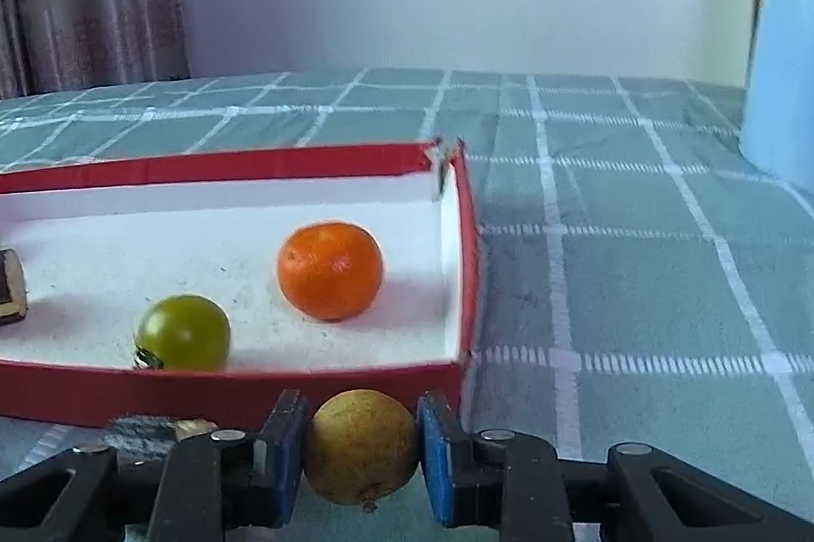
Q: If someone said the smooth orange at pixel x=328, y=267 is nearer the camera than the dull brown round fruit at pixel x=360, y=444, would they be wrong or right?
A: wrong
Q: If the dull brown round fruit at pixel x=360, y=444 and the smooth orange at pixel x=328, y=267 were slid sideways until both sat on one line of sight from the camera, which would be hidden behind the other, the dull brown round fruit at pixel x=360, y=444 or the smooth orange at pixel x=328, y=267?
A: the smooth orange
